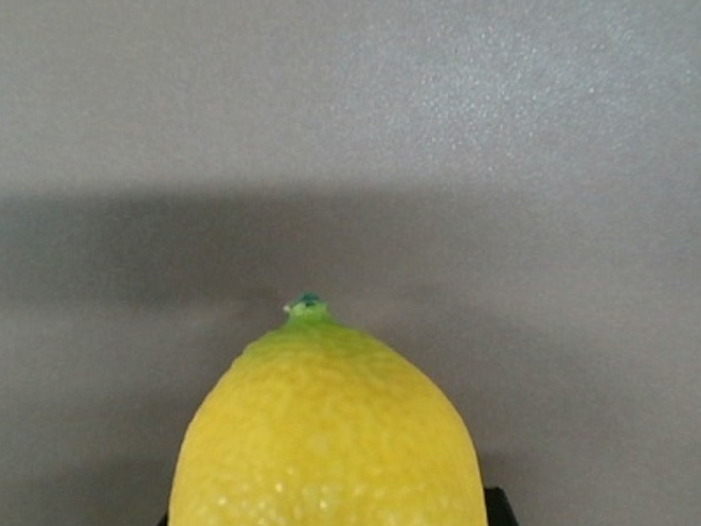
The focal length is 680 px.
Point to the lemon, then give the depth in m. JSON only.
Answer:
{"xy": [329, 511], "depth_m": 0.116}

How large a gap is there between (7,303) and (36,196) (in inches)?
1.09

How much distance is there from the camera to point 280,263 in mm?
166

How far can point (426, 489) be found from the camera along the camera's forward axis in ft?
0.395

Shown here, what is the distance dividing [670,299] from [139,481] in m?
0.141

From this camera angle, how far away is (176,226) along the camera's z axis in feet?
0.544

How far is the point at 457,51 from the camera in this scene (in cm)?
15.6

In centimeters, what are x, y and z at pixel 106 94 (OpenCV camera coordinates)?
(-5.7, -3.9, 16.2)

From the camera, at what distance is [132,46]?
0.159 metres

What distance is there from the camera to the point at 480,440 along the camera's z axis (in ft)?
0.560

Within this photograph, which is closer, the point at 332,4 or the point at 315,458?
the point at 315,458

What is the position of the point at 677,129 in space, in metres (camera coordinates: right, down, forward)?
(0.077, -0.032, 0.156)

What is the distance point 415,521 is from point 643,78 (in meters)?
0.111

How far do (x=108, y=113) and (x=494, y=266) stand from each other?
98 mm

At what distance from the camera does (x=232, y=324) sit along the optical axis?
0.169m

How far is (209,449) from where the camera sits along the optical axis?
5.08 inches

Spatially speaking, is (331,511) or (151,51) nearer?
(331,511)
